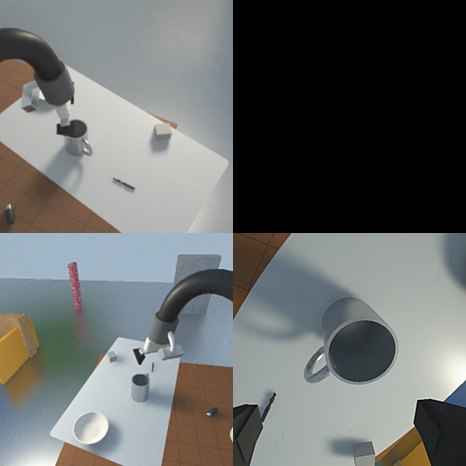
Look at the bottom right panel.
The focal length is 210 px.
[request] What vertical jog, in the end effector's frame, puts the fingertips in line with the block located at (364,455)? [centimeters] No need to be exact. Reply in plain English.
[reply] The tool-frame vertical offset from the gripper line to the block located at (364,455) comes out to 20 cm down.
[request] Forward gap along the approach axis between gripper tips and the mug located at (354,344)? [centimeters] No need to be exact. Reply in plain English.
[reply] To be level with the mug located at (354,344), the gripper must still advance 16 cm.
[request] What is the forward (approach-axis) distance from the jaw tips to the drill bit located at (268,408)? [centimeters] No need to be exact. Reply in plain English.
[reply] The gripper's remaining advance to be level with the drill bit located at (268,408) is 17 cm.
